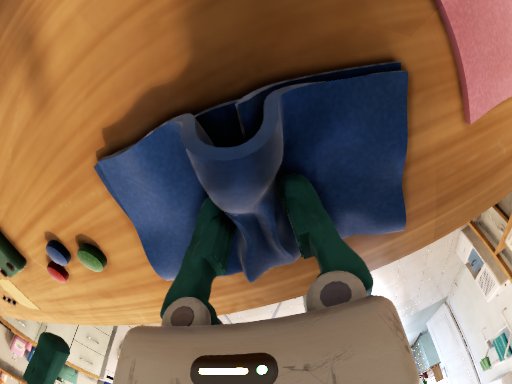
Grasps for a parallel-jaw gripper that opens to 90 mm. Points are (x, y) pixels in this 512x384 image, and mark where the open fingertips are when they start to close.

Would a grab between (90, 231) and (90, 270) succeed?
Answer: Yes

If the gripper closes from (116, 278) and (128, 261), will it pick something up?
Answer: No

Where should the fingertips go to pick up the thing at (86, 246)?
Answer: [[92, 272], [98, 234]]

